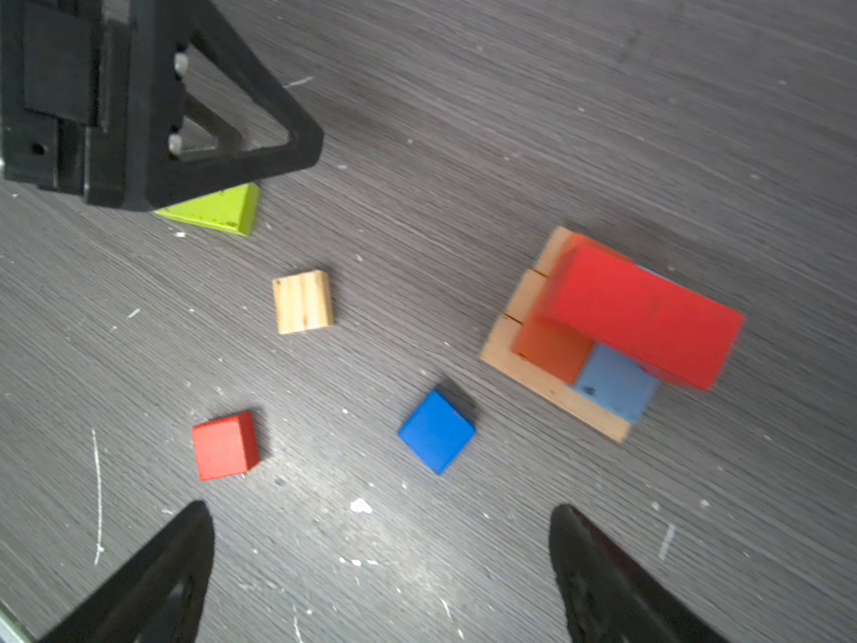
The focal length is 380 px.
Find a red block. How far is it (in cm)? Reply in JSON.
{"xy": [227, 453], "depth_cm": 21.9}
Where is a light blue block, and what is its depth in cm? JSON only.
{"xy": [615, 384], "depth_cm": 16.4}
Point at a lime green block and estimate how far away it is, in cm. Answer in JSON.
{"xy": [223, 211], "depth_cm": 22.8}
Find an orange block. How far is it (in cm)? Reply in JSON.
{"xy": [554, 346], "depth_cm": 17.1}
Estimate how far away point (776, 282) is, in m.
0.18
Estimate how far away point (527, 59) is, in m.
0.21
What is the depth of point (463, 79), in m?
0.22
